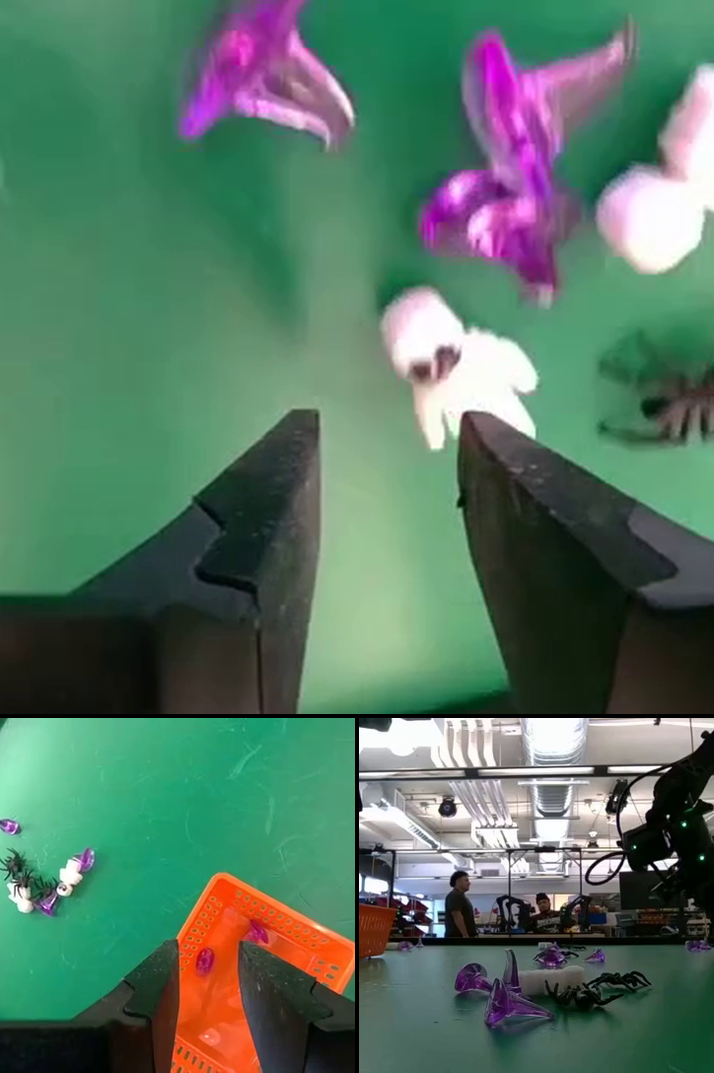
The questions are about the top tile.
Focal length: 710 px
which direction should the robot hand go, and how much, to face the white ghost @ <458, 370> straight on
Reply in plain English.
0.9 centimetres right and 0.9 centimetres up to line up with the white ghost @ <458, 370>.
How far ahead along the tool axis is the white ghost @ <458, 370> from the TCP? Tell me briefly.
Roughly 1.0 centimetres.
